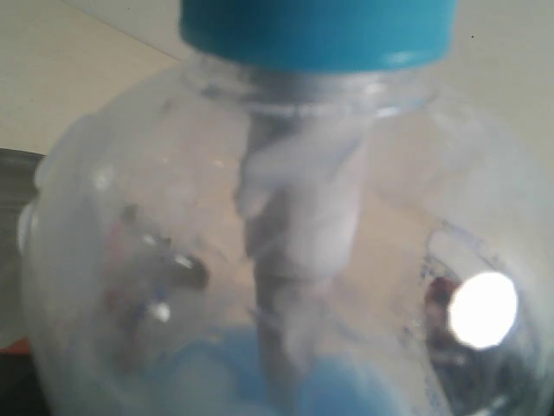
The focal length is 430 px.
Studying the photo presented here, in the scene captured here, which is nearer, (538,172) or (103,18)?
(538,172)

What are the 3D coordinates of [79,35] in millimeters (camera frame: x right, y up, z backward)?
(-249, 196, -545)

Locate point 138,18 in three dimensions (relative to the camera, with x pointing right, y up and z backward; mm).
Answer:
(-185, 234, -582)

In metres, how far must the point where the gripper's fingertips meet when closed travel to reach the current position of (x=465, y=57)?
0.415

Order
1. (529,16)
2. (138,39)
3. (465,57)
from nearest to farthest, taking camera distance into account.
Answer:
(529,16) < (465,57) < (138,39)

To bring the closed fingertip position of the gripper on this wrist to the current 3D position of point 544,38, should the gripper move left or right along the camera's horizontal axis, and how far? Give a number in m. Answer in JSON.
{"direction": "right", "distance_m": 0.254}

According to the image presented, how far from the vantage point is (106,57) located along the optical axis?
1.722 feet

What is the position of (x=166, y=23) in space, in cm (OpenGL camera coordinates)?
(-14.4, 22.1, -56.8)

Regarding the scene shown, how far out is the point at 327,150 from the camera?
56.4 cm

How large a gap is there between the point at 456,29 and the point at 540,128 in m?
0.133

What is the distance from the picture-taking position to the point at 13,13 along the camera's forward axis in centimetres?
53.2

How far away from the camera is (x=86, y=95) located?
438 millimetres

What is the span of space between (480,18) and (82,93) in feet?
1.329

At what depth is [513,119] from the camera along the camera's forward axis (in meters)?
0.450

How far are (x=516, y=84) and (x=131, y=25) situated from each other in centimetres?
48.4

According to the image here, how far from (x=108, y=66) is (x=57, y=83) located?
8.6cm

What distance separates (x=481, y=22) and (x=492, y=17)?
0.034 feet

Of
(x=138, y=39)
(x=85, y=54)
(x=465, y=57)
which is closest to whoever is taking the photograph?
(x=465, y=57)

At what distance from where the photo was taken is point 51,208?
0.298m

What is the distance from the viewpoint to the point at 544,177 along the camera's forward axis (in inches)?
18.15

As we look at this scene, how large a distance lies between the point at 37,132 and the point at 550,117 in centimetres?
48.4

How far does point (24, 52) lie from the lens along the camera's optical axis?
46.4 centimetres

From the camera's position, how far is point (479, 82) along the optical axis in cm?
44.8

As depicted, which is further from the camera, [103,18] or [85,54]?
[103,18]

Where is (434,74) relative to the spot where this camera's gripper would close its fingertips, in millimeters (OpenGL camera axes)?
(169, 159, -343)
